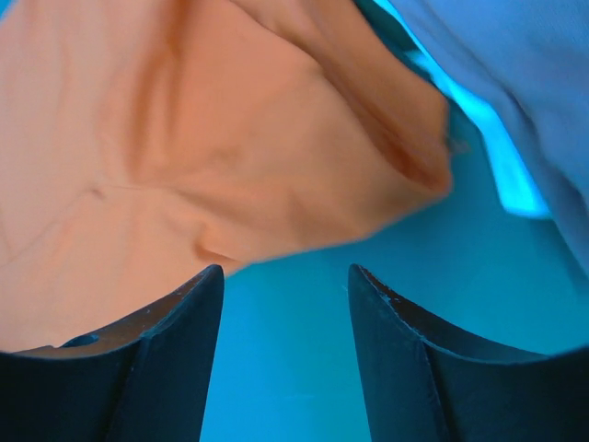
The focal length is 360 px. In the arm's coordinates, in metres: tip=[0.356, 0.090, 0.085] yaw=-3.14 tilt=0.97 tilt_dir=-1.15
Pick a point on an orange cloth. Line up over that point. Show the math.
Orange cloth: at (180, 137)
Going straight down, the gripper lands at: (342, 258)
Error right in the picture ~ -0.114 m
Error up in the picture ~ 0.076 m
Picture right, in the arm's axes = (cos(yaw), sin(yaw)) = (cos(-3.14), sin(-3.14)) = (-1.000, -0.002)
Picture up, in the arm's axes = (-sin(yaw), cos(yaw)) = (0.002, -1.000)
Move = error right * picture right + error up * picture up = -0.114 * (-1.000, -0.002) + 0.076 * (0.002, -1.000) = (0.114, -0.076) m
Target = tip + move = (0.356, 0.090) + (0.114, -0.076) = (0.470, 0.014) m
Distance to move = sqrt(0.114**2 + (-0.076)**2) = 0.137 m
Lined up before the move (within 0.02 m)? 0.137 >= 0.02, so no
